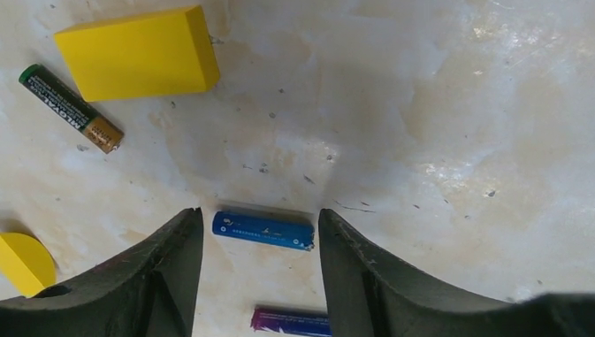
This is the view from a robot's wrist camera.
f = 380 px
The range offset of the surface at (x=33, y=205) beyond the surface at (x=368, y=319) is 12 cm.
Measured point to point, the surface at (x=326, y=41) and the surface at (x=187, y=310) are 9 cm apart.
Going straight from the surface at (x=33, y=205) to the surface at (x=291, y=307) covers 15 cm.
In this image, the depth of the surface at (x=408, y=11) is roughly 11 cm.
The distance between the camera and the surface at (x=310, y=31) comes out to 11 cm.
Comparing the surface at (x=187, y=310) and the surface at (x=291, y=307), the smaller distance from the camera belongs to the surface at (x=187, y=310).
